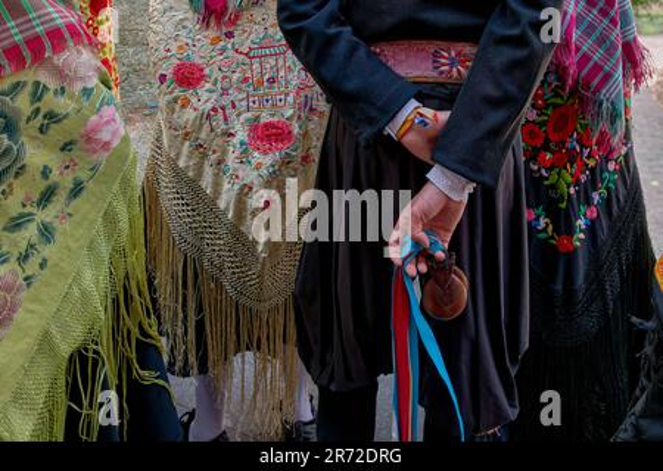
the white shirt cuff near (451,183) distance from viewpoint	2.30m.
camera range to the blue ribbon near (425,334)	2.34m.
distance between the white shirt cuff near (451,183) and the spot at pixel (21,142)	0.80m.
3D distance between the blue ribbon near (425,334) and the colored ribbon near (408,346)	0.07m.
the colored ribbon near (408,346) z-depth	2.39m.
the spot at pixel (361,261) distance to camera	2.49m.
